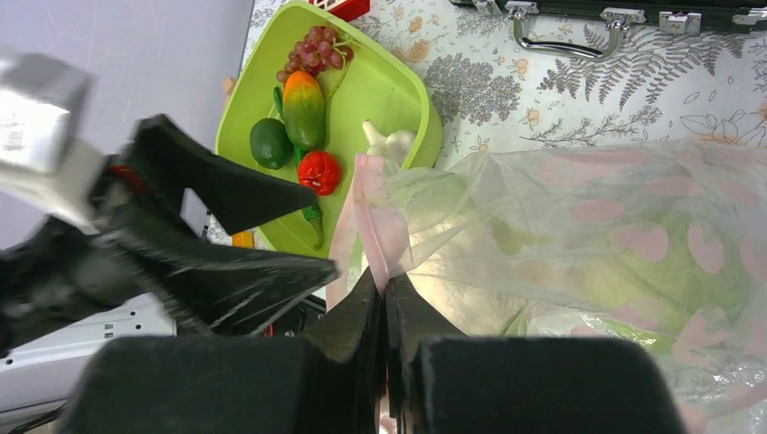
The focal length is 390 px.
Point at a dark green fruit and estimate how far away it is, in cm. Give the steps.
Pixel: (269, 144)
Edge pixels: (259, 120), (279, 168)
Span in pixels = √((279 - 259)² + (168 - 120)²) = 52 px
True span ≈ 7.7 cm
Depth = focal length · true span / span in pixels = 390 · 7.7 / 52 = 57.8 cm
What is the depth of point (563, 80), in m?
0.385
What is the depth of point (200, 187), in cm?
27.2
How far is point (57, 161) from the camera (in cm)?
16.6
